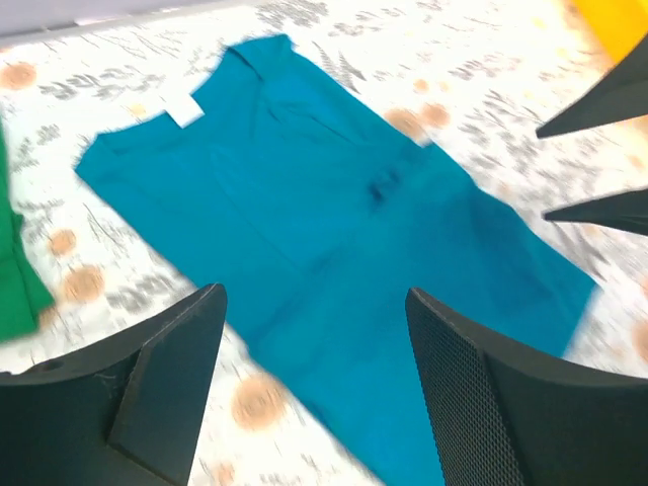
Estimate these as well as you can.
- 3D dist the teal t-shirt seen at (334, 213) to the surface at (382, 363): 12.9 cm
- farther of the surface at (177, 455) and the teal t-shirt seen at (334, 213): the teal t-shirt seen at (334, 213)
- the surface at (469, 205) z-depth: 35.1 cm
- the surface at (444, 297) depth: 32.5 cm
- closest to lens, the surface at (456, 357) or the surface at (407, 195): the surface at (456, 357)
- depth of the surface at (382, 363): 30.3 cm
